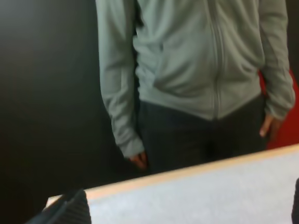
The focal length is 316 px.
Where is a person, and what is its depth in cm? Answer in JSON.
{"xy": [197, 62], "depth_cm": 76.3}
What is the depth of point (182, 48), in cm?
75.1
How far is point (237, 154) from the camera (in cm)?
98.5
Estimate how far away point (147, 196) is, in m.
0.69
